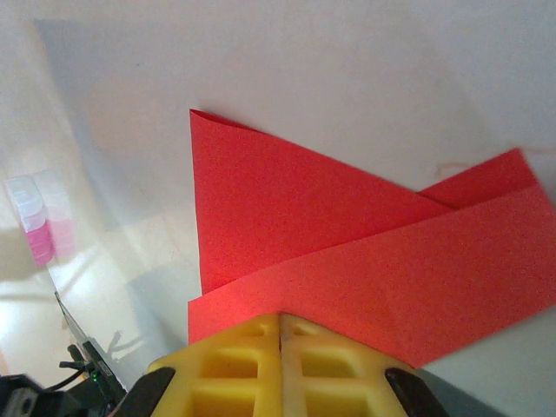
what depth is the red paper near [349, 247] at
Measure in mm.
About 67 mm
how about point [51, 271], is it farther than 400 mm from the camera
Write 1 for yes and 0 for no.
1
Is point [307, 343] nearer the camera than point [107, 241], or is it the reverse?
Point [307, 343]
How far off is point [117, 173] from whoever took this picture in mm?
About 156 mm
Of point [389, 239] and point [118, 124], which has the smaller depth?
Point [389, 239]
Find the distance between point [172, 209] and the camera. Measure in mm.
About 125 mm
